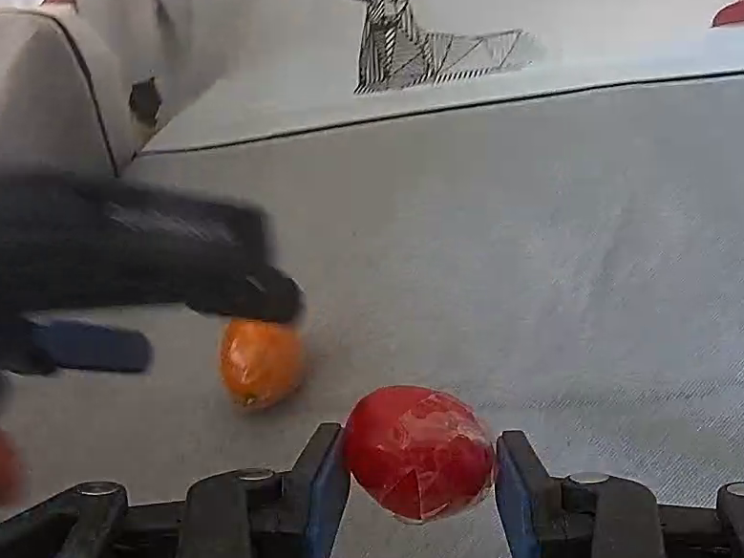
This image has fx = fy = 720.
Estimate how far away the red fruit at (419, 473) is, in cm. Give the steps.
True size ≈ 2.7 cm
Edges: (419, 387), (419, 523)
Apparent size = 523 − 387 = 136 px
Depth = focal length × true size / apparent size = 720 × 2.7 / 136 = 14.3 cm
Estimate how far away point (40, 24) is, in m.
0.35
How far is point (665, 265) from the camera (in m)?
0.29
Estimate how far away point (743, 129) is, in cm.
33.0
